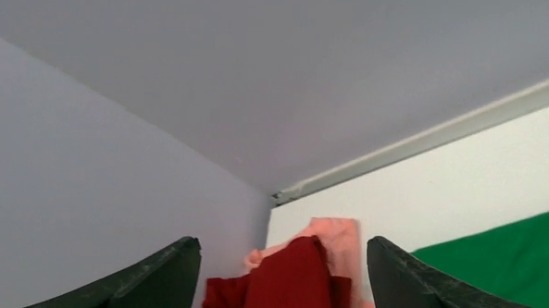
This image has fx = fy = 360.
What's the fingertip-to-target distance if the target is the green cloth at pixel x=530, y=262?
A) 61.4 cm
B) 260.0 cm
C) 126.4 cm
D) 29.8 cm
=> D
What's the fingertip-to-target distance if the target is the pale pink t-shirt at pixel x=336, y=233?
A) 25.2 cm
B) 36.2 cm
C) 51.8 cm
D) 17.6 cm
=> B
